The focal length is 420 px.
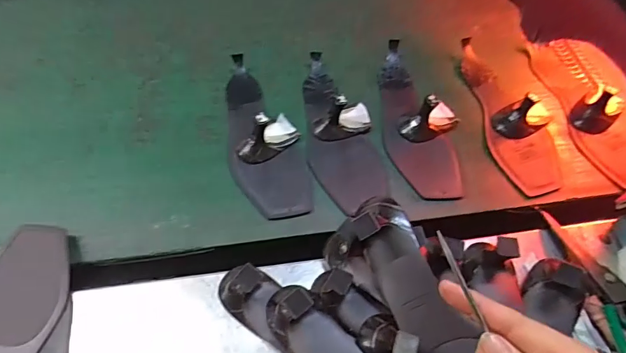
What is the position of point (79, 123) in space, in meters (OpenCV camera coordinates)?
(-0.306, -0.070, 0.556)

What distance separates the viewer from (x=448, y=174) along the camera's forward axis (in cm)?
52.2

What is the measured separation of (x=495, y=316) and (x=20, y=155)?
0.545m

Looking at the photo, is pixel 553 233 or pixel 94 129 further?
pixel 94 129

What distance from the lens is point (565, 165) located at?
534 millimetres

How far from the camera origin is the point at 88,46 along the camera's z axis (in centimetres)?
62.8

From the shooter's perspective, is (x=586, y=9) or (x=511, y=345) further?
(x=586, y=9)

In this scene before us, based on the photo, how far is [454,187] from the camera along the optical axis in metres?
0.509

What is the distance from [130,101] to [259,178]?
0.728 feet

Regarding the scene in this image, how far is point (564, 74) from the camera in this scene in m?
0.636

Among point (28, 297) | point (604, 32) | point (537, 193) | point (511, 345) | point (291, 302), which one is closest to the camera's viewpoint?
point (511, 345)

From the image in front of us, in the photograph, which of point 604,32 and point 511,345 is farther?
point 604,32

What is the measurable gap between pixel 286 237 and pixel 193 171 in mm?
146

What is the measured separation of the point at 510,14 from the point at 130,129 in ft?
1.972

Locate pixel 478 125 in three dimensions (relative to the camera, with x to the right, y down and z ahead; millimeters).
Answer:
(221, -69, 567)

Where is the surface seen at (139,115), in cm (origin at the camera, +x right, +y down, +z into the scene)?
(-23.1, -8.2, 56.5)

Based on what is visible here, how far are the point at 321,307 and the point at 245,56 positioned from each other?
1.268 ft

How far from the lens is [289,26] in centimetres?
68.6

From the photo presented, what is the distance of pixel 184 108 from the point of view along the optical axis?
0.568m

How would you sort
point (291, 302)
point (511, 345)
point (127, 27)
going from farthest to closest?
point (127, 27) → point (291, 302) → point (511, 345)

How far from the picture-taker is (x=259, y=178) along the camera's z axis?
1.689 feet

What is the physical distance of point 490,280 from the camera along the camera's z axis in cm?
42.8

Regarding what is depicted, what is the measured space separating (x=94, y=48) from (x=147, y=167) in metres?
0.240
